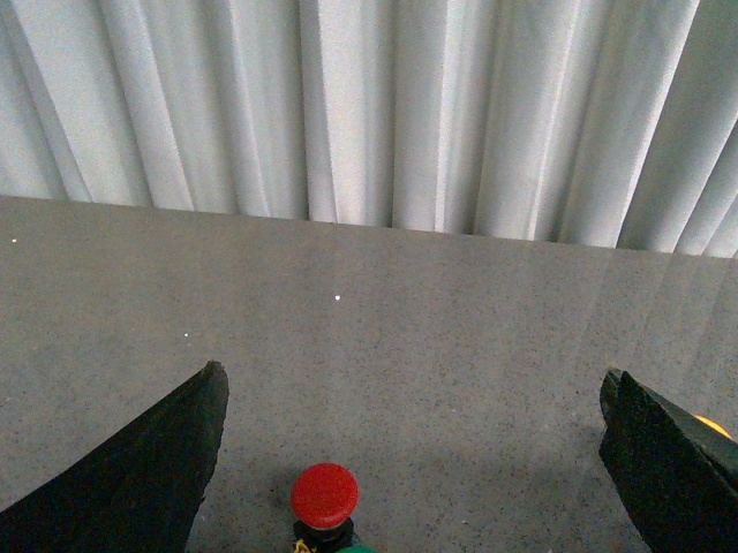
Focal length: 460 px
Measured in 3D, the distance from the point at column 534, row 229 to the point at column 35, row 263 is 29 inches.
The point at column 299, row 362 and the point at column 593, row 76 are 21 inches apart.
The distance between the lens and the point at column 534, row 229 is 28 inches.
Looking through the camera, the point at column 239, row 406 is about 16 inches away.
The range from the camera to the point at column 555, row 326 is 20 inches.
